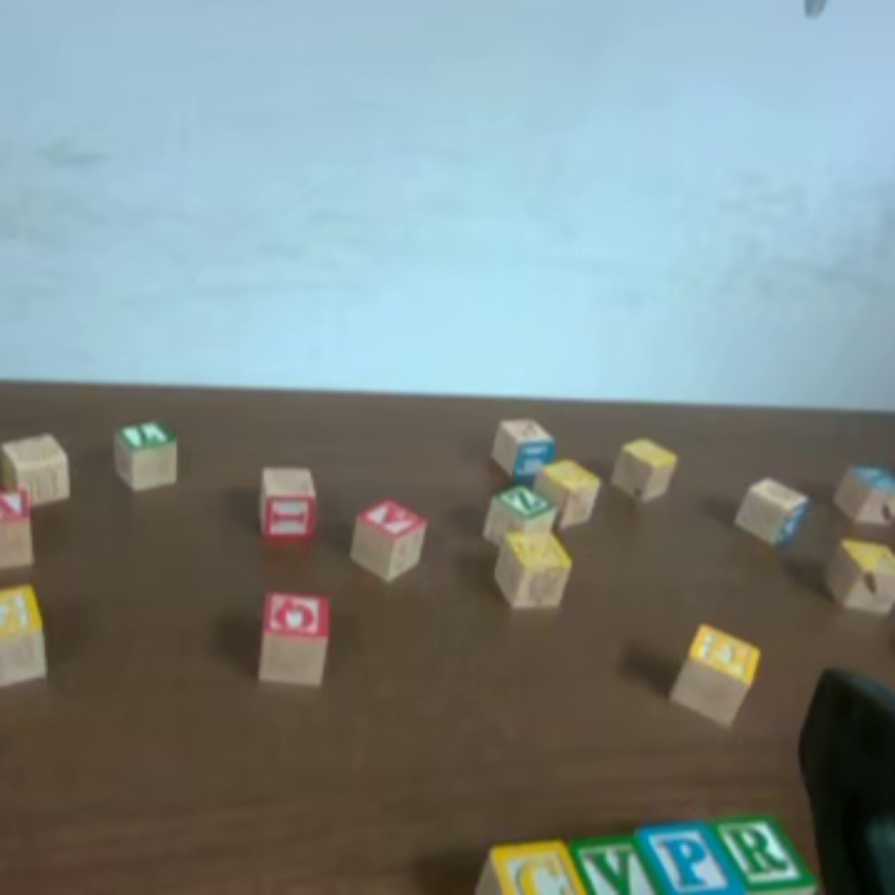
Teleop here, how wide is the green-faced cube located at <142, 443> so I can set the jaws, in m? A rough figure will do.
0.04 meters.
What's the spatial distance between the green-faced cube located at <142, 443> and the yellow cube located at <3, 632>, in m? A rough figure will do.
0.18 meters.
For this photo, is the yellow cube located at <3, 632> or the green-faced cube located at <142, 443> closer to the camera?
The yellow cube.
